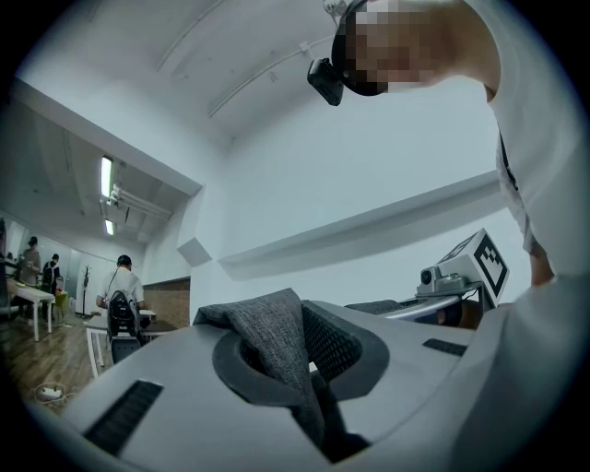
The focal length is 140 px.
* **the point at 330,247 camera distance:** 0.73 m
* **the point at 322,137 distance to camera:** 0.85 m
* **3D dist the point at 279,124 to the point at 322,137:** 0.67 m
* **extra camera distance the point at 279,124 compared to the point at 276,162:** 0.22 m
